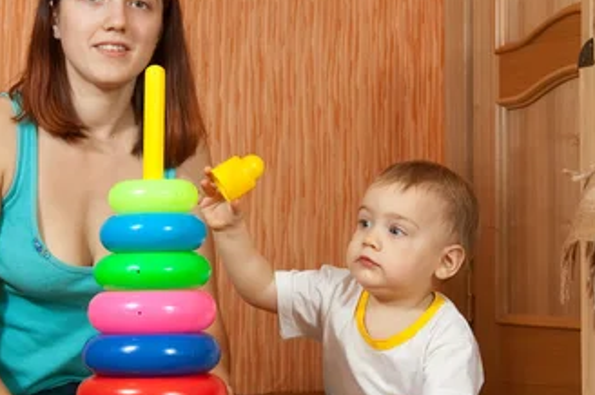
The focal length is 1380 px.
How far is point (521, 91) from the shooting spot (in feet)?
9.12

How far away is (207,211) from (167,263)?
0.92 ft

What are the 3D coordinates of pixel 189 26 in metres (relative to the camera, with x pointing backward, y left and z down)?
(-2.81, 0.22, -0.35)

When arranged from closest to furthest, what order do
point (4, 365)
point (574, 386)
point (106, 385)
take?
point (106, 385) → point (4, 365) → point (574, 386)

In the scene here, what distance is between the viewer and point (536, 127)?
2.75 meters

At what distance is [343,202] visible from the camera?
2955mm

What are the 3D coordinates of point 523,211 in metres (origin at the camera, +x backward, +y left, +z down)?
(-2.79, -0.46, 0.03)

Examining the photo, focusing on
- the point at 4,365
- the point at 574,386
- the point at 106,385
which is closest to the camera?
the point at 106,385

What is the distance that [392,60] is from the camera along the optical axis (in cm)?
302

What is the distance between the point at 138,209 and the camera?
4.57 feet

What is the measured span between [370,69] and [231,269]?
1271 mm

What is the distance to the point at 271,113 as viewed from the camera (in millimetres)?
2889

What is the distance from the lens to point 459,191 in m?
1.81

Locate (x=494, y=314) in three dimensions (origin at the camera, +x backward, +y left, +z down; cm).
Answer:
(-285, -41, 24)

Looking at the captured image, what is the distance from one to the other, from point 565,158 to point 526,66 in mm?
228

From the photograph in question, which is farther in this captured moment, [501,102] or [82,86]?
[501,102]

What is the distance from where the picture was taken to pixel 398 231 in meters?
1.77

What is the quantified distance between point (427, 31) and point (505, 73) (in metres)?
0.28

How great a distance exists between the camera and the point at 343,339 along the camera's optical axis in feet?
5.92

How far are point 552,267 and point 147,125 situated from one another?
1441 mm

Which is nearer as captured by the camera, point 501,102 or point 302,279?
point 302,279

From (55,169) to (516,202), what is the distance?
4.22ft

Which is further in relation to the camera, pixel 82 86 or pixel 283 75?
pixel 283 75
